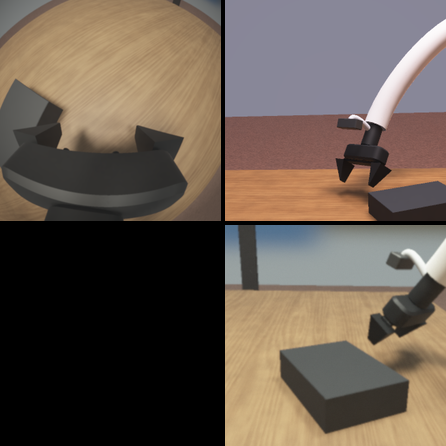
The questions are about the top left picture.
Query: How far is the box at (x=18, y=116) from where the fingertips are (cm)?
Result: 13.4
